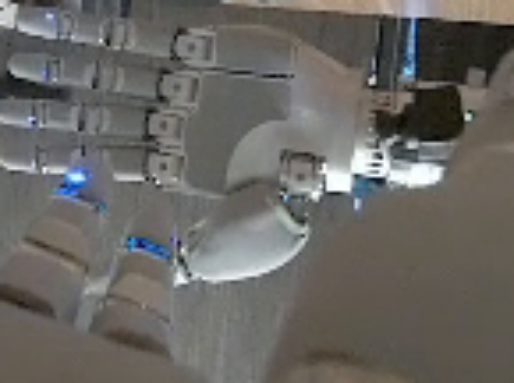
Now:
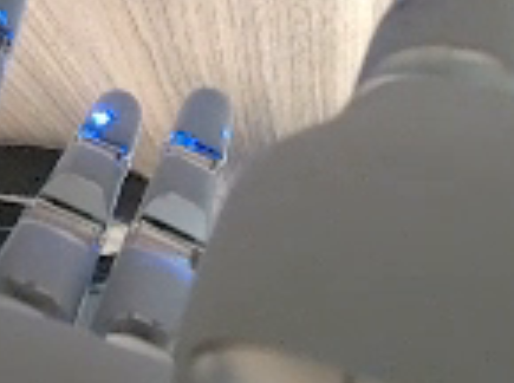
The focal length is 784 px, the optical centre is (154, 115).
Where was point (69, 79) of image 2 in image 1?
out of view
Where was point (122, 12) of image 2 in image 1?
out of view
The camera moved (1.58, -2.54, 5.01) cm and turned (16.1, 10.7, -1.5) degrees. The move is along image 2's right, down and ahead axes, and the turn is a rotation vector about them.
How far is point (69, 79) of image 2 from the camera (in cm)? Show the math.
Match in image 1: out of view, so can't triangulate
Depth by eye ≈ 32.3 cm
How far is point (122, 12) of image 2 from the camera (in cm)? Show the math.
Match in image 1: out of view, so can't triangulate
Depth by eye ≈ 26.3 cm
